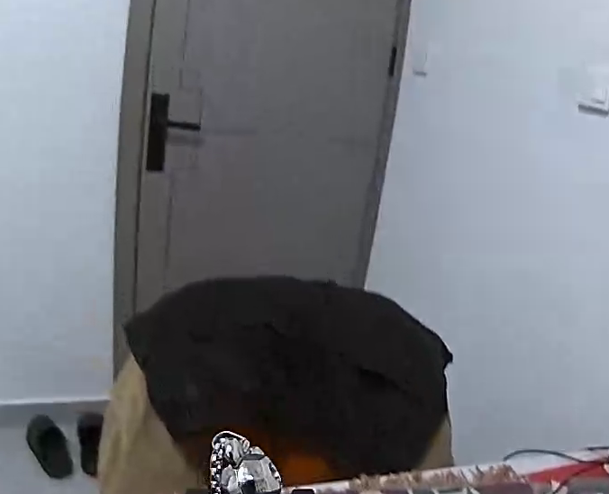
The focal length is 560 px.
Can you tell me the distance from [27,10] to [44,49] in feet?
0.437

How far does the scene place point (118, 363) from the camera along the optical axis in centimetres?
175.9

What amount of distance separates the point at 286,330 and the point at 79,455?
3.855 ft

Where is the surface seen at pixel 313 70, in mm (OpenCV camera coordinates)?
(36, -562, 1699)

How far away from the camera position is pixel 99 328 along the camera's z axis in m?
1.698

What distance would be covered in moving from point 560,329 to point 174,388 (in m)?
0.901

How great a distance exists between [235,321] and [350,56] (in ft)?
4.067

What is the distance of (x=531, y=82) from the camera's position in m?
1.260

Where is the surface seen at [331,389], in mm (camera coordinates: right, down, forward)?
(39, 200, 767)

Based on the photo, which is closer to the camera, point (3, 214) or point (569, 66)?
point (569, 66)

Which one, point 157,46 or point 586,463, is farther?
point 157,46

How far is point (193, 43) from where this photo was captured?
152.7 cm

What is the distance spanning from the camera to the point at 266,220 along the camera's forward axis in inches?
71.09

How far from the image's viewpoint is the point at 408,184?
1.772 metres

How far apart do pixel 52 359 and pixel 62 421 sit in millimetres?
229

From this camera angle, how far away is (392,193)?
1.860 meters

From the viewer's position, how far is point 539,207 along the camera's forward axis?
1.249m

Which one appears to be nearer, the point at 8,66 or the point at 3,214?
the point at 8,66

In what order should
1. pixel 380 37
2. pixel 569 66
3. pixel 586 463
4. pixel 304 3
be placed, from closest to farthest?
pixel 586 463, pixel 569 66, pixel 304 3, pixel 380 37

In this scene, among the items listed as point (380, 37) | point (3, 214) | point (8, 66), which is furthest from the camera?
point (380, 37)

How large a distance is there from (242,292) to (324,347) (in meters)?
0.143

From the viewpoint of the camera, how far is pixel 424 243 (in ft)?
5.501

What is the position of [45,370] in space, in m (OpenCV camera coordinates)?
(-0.857, 0.387, 1.662)
